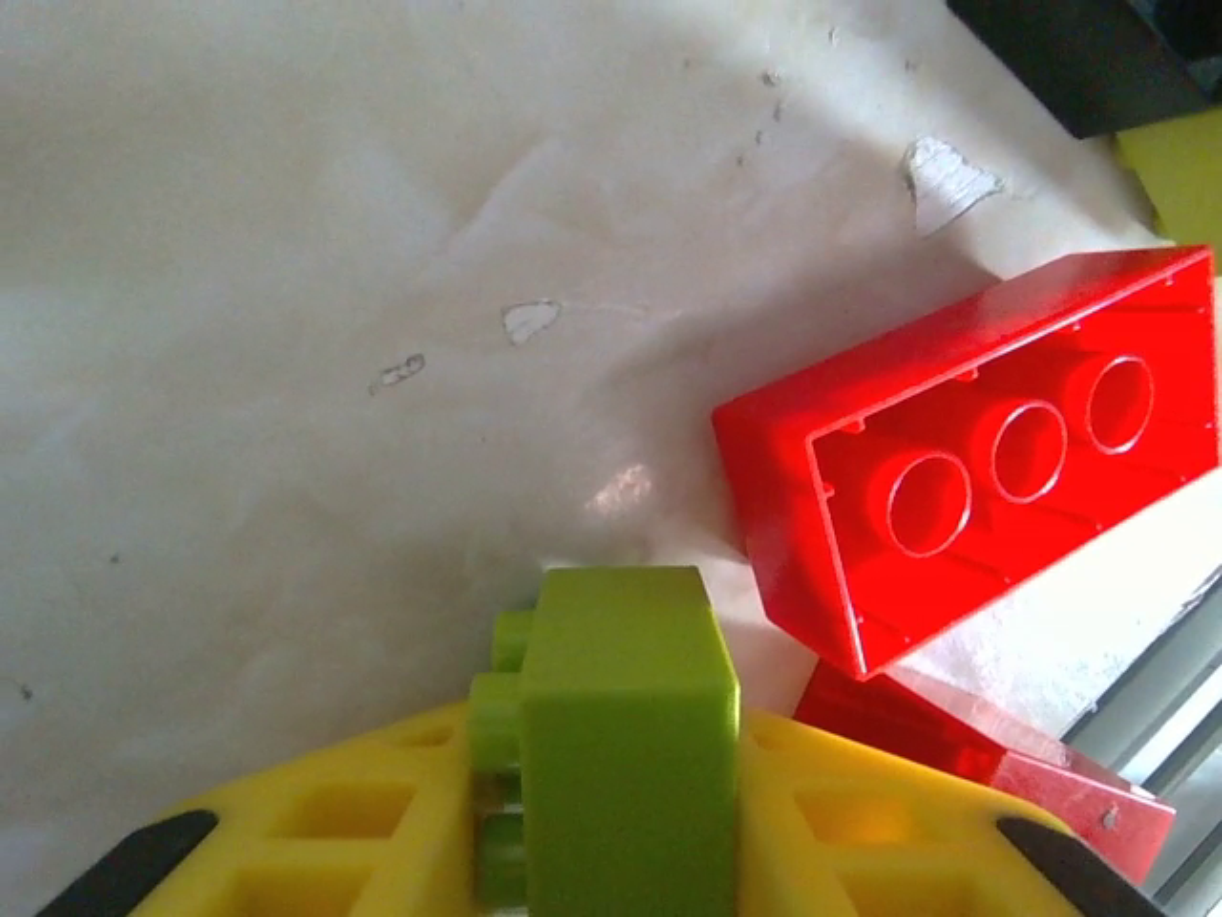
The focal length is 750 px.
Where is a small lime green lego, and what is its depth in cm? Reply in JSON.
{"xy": [631, 734], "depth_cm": 6.6}
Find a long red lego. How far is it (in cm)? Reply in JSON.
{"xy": [993, 449], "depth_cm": 8.7}
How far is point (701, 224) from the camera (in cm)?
9.3
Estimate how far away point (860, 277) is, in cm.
10.3
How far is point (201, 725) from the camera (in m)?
0.083
